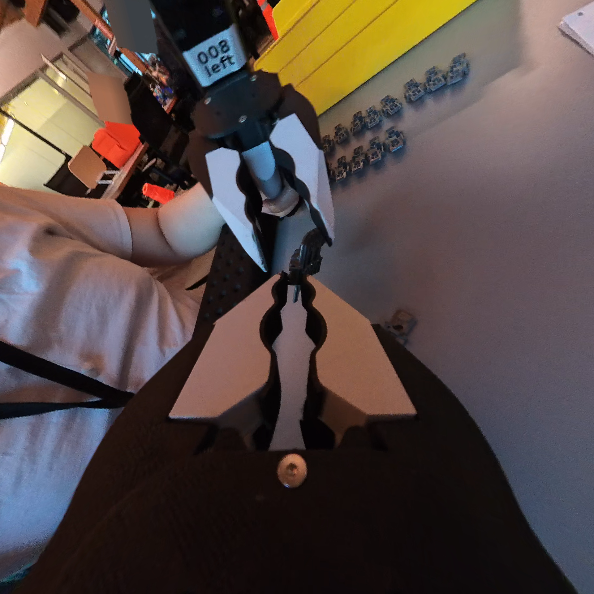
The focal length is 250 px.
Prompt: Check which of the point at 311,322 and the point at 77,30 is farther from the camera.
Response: point at 77,30

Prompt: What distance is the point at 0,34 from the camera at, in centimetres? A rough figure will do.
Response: 405

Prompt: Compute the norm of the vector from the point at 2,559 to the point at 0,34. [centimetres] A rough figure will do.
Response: 746

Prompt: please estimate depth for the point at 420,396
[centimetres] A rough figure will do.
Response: 7

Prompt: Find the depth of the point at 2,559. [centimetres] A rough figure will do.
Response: 21

